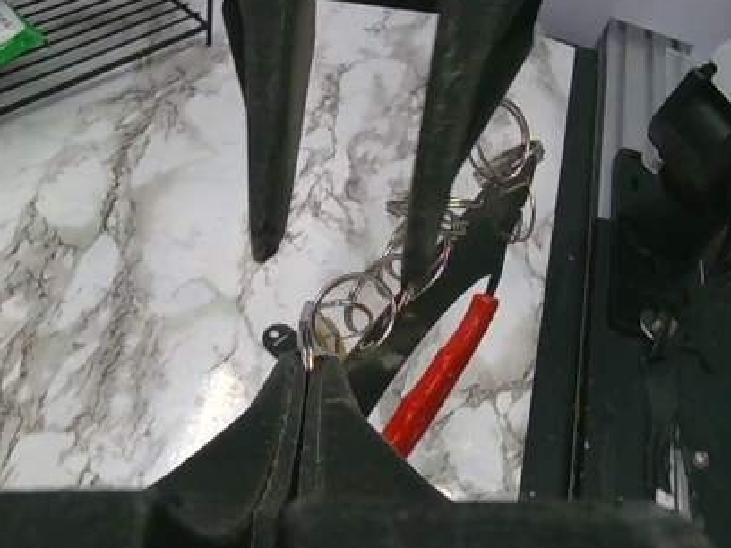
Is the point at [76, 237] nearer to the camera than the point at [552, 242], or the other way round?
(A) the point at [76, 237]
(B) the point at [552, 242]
(A) the point at [76, 237]
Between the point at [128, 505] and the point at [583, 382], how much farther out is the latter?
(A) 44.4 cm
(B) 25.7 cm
(A) 44.4 cm
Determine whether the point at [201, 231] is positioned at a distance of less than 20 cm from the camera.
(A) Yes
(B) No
(B) No
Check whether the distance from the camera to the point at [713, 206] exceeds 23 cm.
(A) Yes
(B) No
(A) Yes
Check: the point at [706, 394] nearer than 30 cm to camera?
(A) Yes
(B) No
(B) No
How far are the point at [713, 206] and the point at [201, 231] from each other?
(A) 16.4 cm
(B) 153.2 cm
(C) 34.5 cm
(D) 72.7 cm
(C) 34.5 cm
